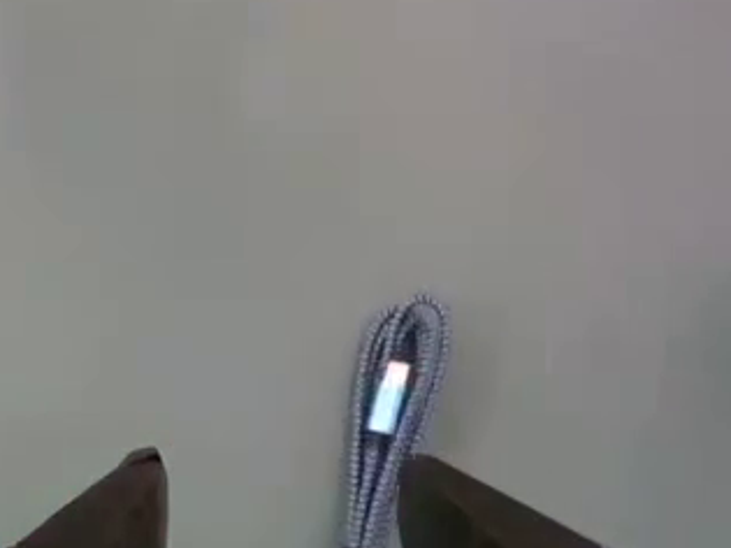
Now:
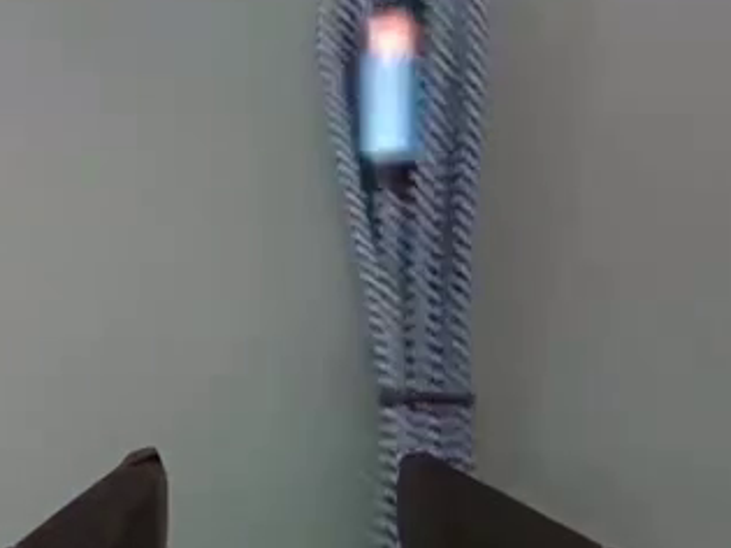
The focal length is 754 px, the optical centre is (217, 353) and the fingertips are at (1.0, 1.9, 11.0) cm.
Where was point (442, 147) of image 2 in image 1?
[406, 433]
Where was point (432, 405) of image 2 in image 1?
out of view
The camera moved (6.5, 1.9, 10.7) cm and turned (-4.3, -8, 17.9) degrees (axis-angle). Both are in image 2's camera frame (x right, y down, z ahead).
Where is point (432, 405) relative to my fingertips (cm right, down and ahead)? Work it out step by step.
In image 1: out of view, so can't triangulate
Estimated depth ≈ 11.3 cm
Right of the camera = (x − centre x) × depth ÷ focal length = (432 − 217) × 11.3 ÷ 754 = 3.2 cm
Down from the camera = (y − centre y) × depth ÷ focal length = (405 − 353) × 11.3 ÷ 754 = 0.8 cm
Offset = (right, down, depth) − fingertips = (3.2, 0.8, 11.3) − (1.0, 1.9, 11.0) = (2.2, -1.1, 0.3) cm
Is that point where the fingertips would close? maybe
